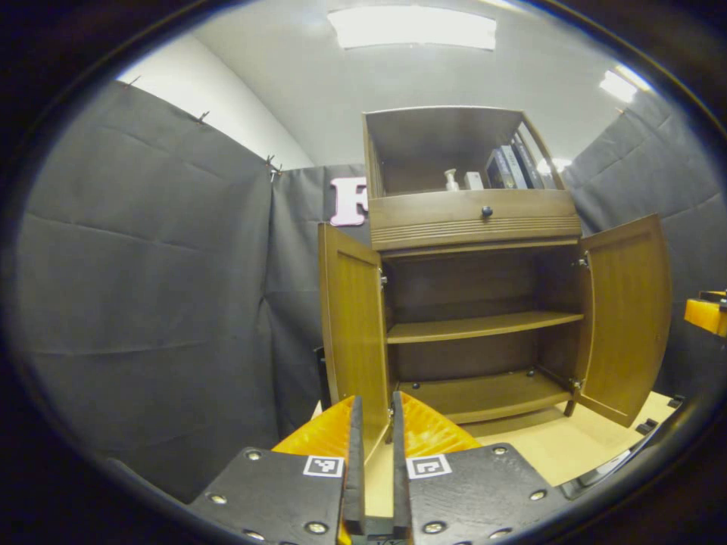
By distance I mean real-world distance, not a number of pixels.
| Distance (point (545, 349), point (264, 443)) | 47.2 inches |
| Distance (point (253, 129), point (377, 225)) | 56.7 inches |
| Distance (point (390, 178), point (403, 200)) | 16.4 inches |
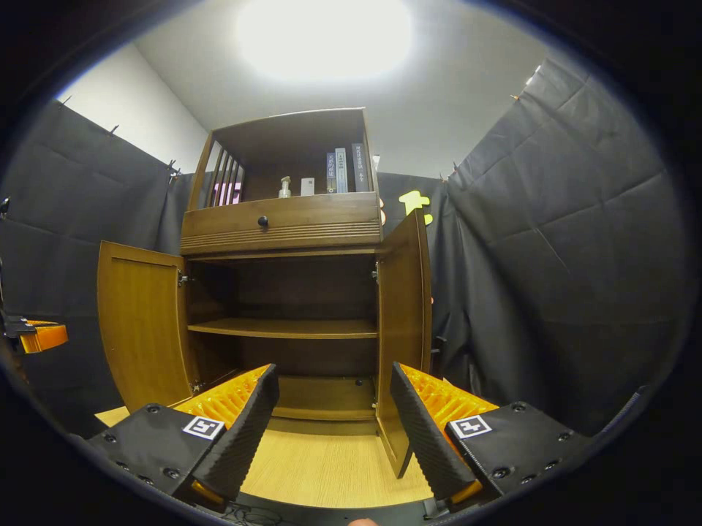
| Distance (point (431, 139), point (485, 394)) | 81.5 inches |
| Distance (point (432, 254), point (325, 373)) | 38.1 inches |
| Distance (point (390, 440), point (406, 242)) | 18.5 inches |
